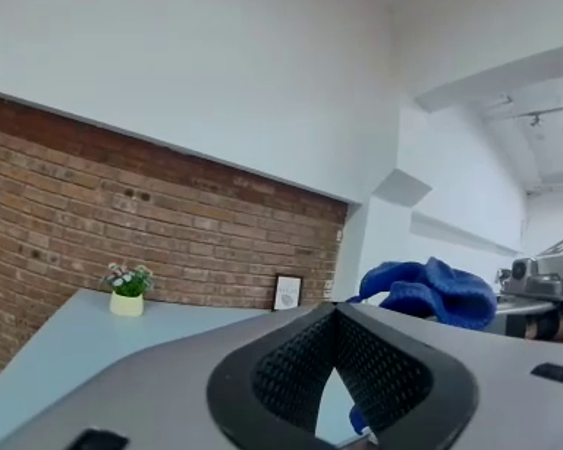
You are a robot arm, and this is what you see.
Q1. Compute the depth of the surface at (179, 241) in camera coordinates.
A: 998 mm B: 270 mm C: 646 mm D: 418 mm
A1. A

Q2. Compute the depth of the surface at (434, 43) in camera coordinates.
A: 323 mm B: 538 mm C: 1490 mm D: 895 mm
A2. D

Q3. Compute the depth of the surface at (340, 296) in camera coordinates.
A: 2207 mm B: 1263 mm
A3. B

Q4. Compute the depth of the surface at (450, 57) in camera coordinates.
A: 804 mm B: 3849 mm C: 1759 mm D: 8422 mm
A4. A

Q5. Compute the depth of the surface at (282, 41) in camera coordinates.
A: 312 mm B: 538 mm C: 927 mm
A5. C

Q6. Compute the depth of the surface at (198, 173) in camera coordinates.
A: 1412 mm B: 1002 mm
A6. B

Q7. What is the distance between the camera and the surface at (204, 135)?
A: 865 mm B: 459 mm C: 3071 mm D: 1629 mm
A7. A

